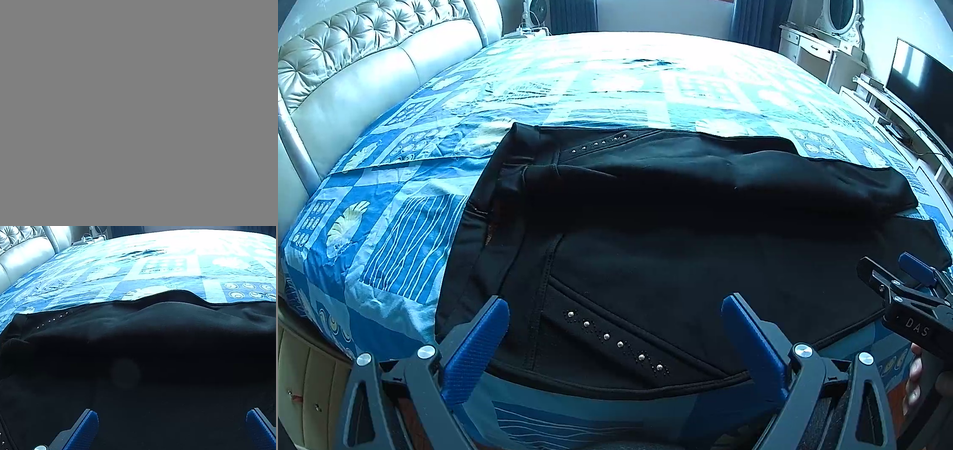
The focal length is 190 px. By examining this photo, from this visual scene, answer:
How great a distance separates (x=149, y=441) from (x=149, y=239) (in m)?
1.20

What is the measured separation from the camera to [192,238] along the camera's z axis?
95.8cm

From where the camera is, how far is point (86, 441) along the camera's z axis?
0.308 ft

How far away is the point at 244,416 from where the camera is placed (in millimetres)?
155

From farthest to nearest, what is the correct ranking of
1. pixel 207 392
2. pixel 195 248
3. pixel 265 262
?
pixel 195 248 → pixel 265 262 → pixel 207 392

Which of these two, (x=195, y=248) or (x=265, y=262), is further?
(x=195, y=248)

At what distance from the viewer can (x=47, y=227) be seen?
1.31m

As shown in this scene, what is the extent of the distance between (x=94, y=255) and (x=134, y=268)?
0.50 metres

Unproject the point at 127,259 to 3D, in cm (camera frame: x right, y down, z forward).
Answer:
(-5.3, -32.4, 71.5)

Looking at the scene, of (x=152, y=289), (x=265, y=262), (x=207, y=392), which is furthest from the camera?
(x=265, y=262)

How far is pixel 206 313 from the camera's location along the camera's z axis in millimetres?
239

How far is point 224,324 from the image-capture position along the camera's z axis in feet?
0.71

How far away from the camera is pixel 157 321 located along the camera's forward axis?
0.24 metres

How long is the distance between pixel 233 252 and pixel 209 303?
522 millimetres

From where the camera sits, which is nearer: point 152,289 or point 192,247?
point 152,289

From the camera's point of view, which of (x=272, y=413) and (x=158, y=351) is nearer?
(x=272, y=413)

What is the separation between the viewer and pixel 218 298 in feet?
1.16

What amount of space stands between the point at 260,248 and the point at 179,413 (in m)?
0.97

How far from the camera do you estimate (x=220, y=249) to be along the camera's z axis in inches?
27.38

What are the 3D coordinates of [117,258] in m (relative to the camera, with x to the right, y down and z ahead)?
(-0.100, -0.353, 0.767)

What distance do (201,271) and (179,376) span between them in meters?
0.39

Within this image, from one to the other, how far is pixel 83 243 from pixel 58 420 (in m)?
1.93

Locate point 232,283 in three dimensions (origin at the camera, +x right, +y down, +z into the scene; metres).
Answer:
(0.225, -0.140, 0.399)
